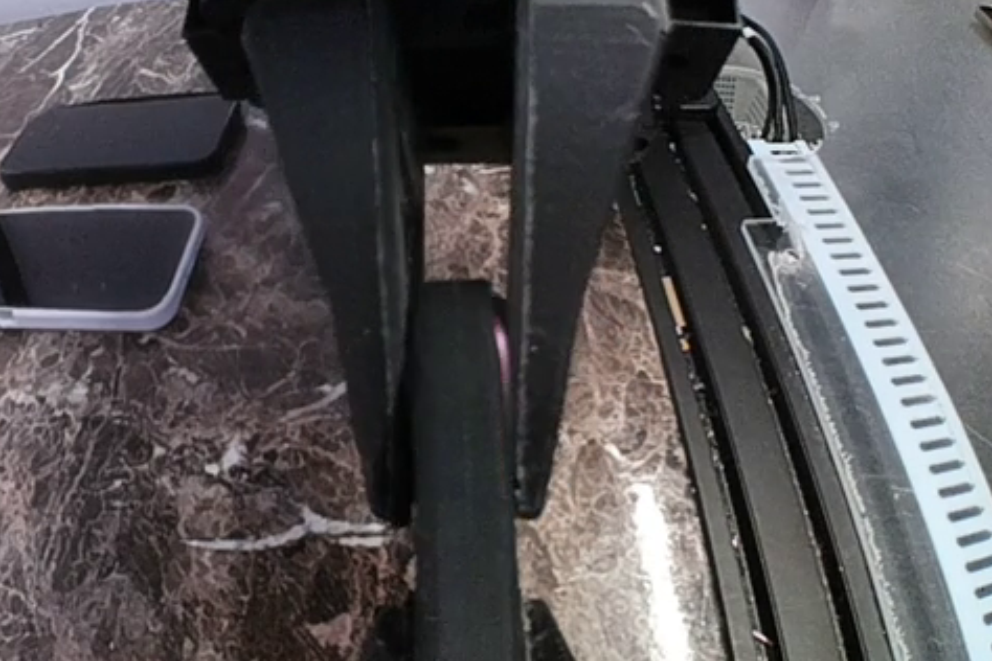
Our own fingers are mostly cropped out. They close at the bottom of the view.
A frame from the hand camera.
Operator: How far to go forward till I'm level with the phone at (40, 268)?
Robot: About 22.0 cm, forward only.
Operator: Tell me if the phone at (40, 268) is further right than the fingers. (Y/N)
Robot: N
